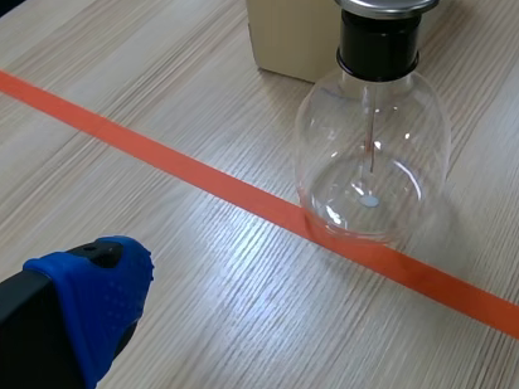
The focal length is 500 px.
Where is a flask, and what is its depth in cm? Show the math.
Pixel: (373, 130)
Edges: (306, 97), (437, 97)
Apparent size = 437 - 306 = 131 px
Actual size ≈ 7.2 cm
Distance from the camera = focal length · actual size / apparent size = 500 · 7.2 / 131 = 27.5 cm
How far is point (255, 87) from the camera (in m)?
0.410
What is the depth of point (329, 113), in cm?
26.7
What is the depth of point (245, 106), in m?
0.399
